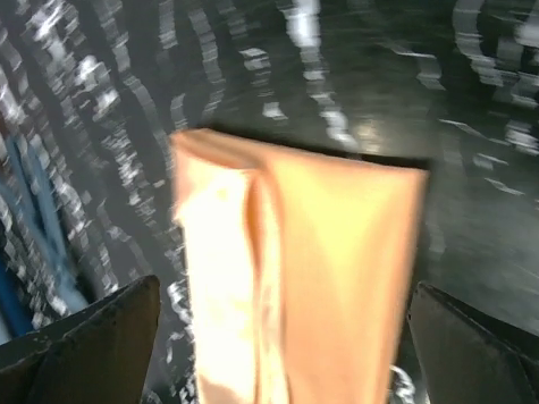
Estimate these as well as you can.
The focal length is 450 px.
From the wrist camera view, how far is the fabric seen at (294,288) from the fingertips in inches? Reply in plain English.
The gap from the gripper tips to the fabric seen at (294,288) is around 6 in.

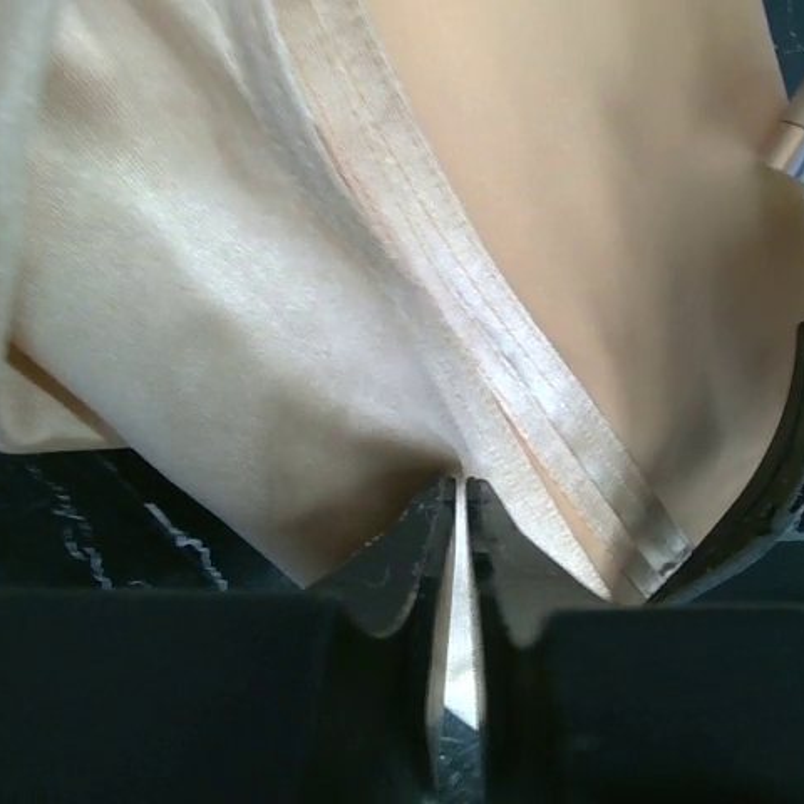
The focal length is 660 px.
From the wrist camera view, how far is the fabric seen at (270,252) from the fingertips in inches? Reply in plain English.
The gap from the gripper tips to the fabric seen at (270,252) is around 3 in.

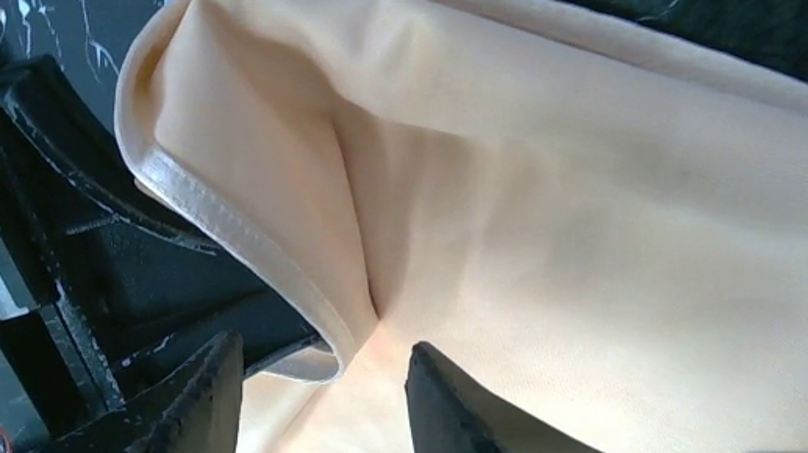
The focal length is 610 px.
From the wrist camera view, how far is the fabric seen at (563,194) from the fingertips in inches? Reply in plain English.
The gap from the gripper tips to the fabric seen at (563,194) is around 3 in.

